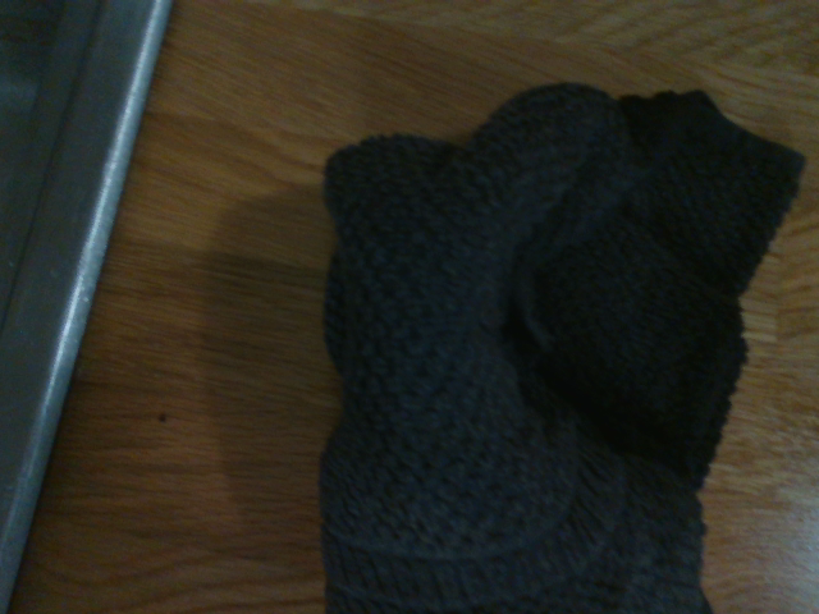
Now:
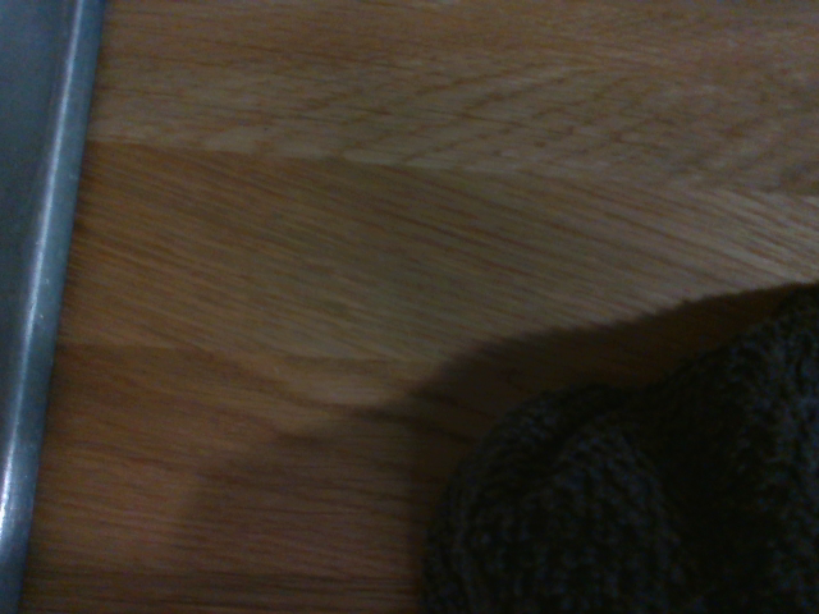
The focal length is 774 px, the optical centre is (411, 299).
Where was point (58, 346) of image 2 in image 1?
[145, 112]
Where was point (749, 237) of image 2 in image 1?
[604, 80]
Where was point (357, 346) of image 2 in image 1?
[327, 129]
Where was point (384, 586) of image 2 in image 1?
[324, 274]
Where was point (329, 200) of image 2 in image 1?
[321, 37]
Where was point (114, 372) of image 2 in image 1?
[177, 131]
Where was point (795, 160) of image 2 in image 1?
[648, 30]
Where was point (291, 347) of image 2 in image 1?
[285, 126]
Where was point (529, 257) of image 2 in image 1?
[448, 83]
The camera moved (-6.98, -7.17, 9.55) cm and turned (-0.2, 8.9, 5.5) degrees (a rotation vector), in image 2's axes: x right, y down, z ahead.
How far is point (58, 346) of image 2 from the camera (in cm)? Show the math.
In image 1: (145, 112)
Lens distortion: small
With the camera's turn undone = (145, 112) rotated by (0.2, -8.9, -5.5) degrees = (-17, 130)
Disparity in y = 130 − 346 = -216 px
Pixels from centre = 130 − 299 = -169 px
Depth = (focal length × move down − pixels from centre × move ahead) ÷ disparity = (774 × (-7.17) − (-169) × 9.55) ÷ (-216) = (-5549.58 − (-1613.95)) ÷ (-216) = -3935.63 ÷ (-216) = 18.2 cm
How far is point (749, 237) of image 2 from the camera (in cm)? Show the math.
In image 1: (604, 80)
Lens distortion: small
With the camera's turn undone = (604, 80) rotated by (0.2, -8.9, -5.5) degrees = (459, 71)
Disparity in x = 459 − 749 = -290 px
Pixels from centre = 459 − 411 = 48 px
Depth = (focal length × move right − pixels from centre × move ahead) ÷ disparity = (774 × (-6.98) − 48 × 9.55) ÷ (-290) = (-5402.52 − 458.4) ÷ (-290) = -5860.92 ÷ (-290) = 20.2 cm
